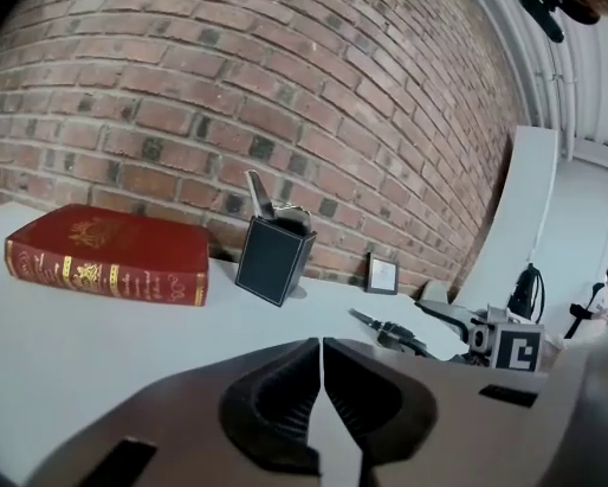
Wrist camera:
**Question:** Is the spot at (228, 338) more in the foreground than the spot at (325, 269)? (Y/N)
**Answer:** Y

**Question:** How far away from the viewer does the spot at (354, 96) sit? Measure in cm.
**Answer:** Around 31.6 cm.

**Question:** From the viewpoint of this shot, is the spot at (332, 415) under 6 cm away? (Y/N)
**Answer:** N

